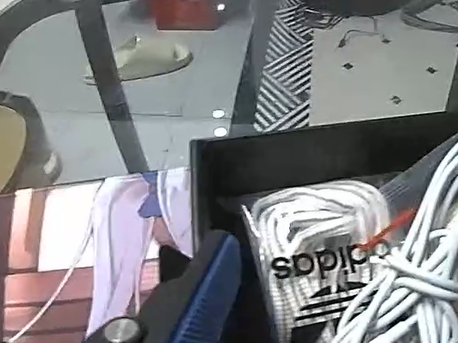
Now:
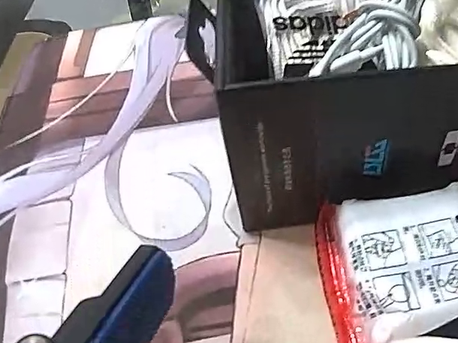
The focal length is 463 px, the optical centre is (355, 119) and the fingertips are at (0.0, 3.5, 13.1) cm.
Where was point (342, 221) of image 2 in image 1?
out of view
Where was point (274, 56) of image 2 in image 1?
[276, 314]
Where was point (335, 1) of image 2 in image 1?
[351, 220]
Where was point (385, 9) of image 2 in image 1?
[422, 280]
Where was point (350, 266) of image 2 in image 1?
out of view
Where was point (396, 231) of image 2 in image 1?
out of view
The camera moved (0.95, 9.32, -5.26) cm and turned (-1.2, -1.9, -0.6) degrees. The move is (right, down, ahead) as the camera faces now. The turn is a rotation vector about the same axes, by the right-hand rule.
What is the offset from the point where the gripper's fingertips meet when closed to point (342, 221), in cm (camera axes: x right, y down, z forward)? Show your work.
In image 1: out of view, so can't triangulate
Estimated depth ≈ 16.1 cm
Right of the camera = (x − centre x) × depth / focal length = (342 − 355) × 16.1 / 463 = -0.5 cm
Down from the camera = (y − centre y) × depth / focal length = (221 − 119) × 16.1 / 463 = 3.5 cm
Offset = (right, down, depth) − fingertips = (-0.5, 3.5, 16.1) − (0.0, 3.5, 13.1) = (-0.5, 0.0, 3.0) cm
Between the fingers? no
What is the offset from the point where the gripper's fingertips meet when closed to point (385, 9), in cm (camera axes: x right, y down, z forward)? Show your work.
In image 1: (422, 280)
Lens distortion: small
With the camera's turn undone = (422, 280) rotated by (1.2, 1.9, 0.6) degrees = (436, 271)
Parallax in y = 271 − 9 = 262 px
Pixels from centre = 271 − 119 = 152 px
Depth = (focal length × move down − pixels from centre × move ahead) / parallax = (463 × 9.32 − 152 × (-5.26)) / 262 = (4315.16 − (-799.52)) / 262 = 5114.68 / 262 = 19.5 cm
Right of the camera ≈ 1.3 cm
Down from the camera ≈ -4.8 cm
Offset = (right, down, depth) − fingertips = (1.3, -4.8, 19.5) − (0.0, 3.5, 13.1) = (1.3, -8.3, 6.4) cm
Between the fingers? no
